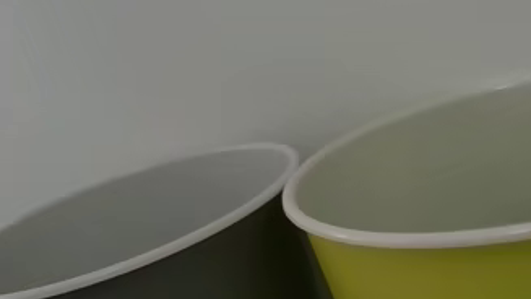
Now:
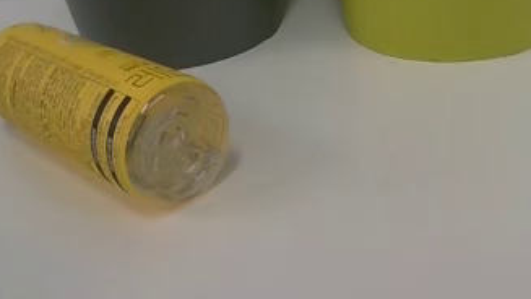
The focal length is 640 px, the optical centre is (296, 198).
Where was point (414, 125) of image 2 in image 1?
out of view
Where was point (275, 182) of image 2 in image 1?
out of view
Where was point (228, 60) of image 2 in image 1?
out of view
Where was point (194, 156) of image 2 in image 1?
out of view
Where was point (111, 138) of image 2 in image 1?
out of view
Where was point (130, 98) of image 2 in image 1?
out of view
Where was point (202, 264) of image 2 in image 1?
out of view
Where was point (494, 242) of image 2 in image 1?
out of view
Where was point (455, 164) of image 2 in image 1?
out of view
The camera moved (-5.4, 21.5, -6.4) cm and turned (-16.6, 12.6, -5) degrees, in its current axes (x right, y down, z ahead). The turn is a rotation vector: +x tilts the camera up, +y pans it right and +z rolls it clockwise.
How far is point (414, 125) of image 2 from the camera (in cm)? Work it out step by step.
In image 1: out of view, so can't triangulate
Depth ≈ 35.7 cm
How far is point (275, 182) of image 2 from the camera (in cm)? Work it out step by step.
In image 1: out of view, so can't triangulate
Depth ≈ 32.5 cm
